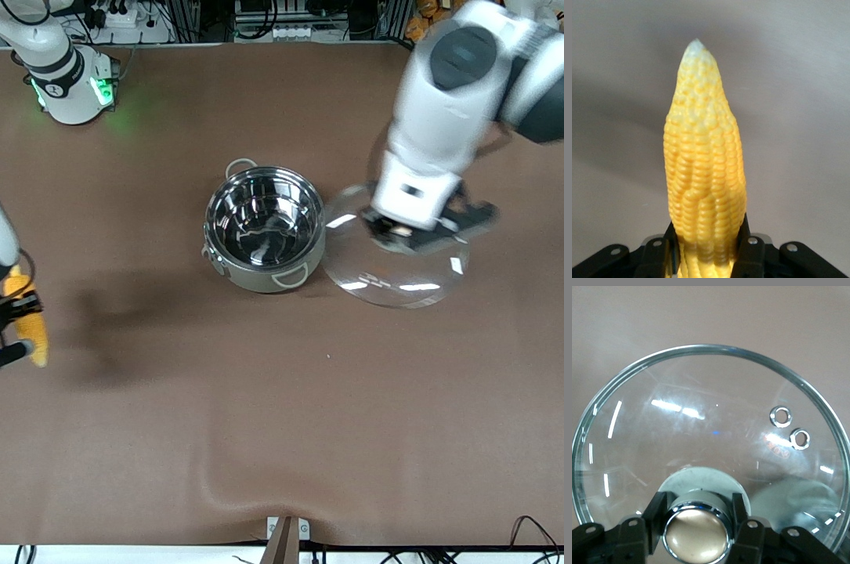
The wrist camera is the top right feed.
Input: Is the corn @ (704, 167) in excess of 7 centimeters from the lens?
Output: yes
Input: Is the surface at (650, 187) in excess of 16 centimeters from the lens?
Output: yes
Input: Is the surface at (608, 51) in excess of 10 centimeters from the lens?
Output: yes
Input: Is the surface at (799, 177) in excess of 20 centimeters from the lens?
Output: yes
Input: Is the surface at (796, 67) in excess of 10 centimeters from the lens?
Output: yes
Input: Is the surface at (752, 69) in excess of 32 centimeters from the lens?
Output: no
